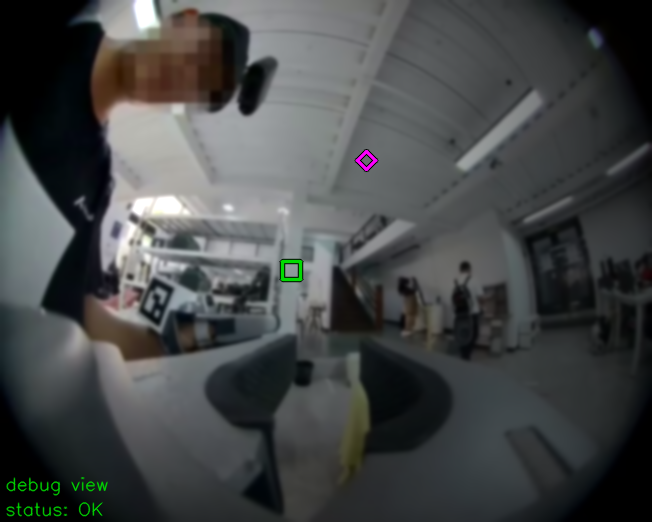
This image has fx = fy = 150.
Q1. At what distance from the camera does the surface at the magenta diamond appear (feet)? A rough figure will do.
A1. 6 ft or so.

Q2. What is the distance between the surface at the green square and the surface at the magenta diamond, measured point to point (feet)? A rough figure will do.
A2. It's about 6 ft.

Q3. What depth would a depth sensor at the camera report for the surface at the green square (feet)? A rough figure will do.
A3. Roughly 7 ft from the viewpoint.

